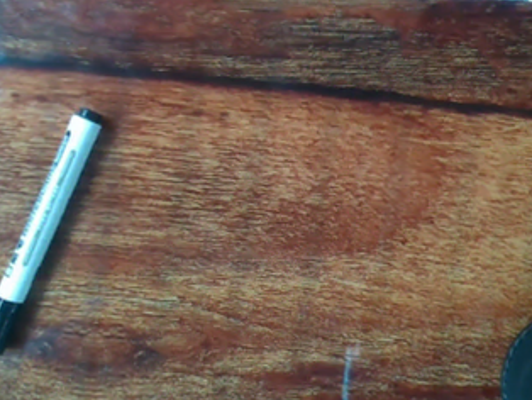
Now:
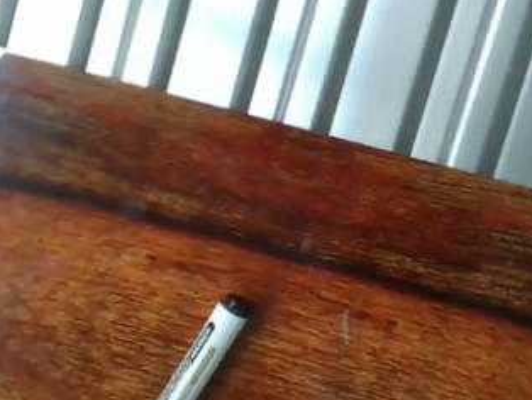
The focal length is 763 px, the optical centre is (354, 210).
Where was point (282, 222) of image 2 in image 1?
[120, 47]
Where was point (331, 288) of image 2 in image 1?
[169, 94]
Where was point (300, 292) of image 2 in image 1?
[144, 102]
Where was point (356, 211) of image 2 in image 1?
[179, 26]
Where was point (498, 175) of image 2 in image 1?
out of view
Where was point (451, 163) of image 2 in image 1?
out of view
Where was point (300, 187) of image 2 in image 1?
[131, 15]
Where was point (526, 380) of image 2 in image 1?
[340, 139]
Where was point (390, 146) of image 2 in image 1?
out of view
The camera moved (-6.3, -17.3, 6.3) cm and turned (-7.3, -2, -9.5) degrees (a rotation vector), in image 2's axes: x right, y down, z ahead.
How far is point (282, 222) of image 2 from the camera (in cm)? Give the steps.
Same point in image 1: (120, 47)
Lens distortion: small
Corrected for the turn = (120, 47) rotated by (7.3, 2, 9.5) degrees = (179, -91)
Disparity in y = -91 - 222 = -313 px
Pixels from centre = -91 - 210 = -301 px
Depth = (focal length * move down - pixels from centre * move ahead) / disparity = (763 * (-17.3) - (-301) * 6.3) / (-313) = (-13199.9 - (-1896.3)) / (-313) = -11303.6 / (-313) = 36.1 cm
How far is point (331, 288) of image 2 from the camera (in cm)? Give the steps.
Same point in image 1: (169, 94)
Lens distortion: small
Corrected for the turn = (169, 94) rotated by (7.3, 2, 9.5) degrees = (222, -34)
Disparity in y = -34 - 288 = -322 px
Pixels from centre = -34 - 210 = -244 px
Depth = (focal length * move down - pixels from centre * move ahead) / disparity = (763 * (-17.3) - (-244) * 6.3) / (-322) = (-13199.9 - (-1537.2)) / (-322) = -11662.7 / (-322) = 36.2 cm
